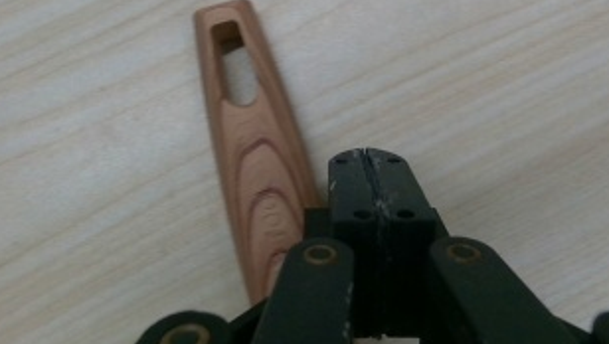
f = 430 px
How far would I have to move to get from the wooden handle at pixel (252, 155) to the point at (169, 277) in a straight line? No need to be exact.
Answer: Looks like 0.04 m.
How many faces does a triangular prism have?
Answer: Five
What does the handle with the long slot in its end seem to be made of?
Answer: Wood, or a wood-look material
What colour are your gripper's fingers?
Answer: Black
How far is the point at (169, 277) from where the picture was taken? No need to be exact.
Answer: I'd say 0.12 m.
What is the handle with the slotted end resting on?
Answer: A pale, streaked flat surface
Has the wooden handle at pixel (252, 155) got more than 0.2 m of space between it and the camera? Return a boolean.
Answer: false
